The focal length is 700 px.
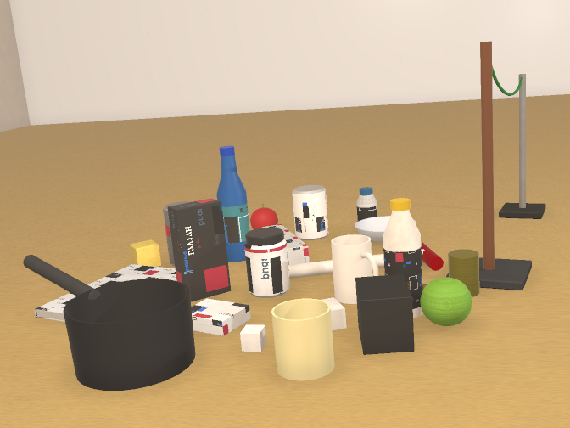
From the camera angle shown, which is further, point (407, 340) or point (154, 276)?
point (154, 276)

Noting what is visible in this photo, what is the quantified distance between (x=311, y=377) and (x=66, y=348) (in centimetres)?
40.2

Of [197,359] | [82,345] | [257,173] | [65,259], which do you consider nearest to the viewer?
[82,345]

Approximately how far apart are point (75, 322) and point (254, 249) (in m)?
0.357

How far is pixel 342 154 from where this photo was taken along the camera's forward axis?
2.640m

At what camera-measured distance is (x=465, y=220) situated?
5.195ft

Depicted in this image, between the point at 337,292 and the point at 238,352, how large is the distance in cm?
23.0

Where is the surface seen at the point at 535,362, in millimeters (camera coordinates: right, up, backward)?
(322, -191, -886)

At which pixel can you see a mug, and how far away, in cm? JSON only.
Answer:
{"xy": [351, 265], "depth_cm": 112.4}

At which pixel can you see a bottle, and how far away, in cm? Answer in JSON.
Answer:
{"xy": [232, 205], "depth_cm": 139.4}

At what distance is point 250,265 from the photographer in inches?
47.00

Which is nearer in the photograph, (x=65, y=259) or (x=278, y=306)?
(x=278, y=306)

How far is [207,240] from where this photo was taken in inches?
47.69

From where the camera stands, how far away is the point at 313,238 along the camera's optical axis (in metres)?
1.524

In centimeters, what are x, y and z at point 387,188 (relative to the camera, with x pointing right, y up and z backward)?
(29.4, 7.4, -199.4)

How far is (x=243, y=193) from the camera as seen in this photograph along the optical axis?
1.403m

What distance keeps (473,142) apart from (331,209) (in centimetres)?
111.2

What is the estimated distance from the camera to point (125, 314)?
1058 mm

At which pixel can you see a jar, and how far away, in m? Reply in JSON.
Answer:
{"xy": [266, 262], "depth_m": 1.180}

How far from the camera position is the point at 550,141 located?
8.394 feet
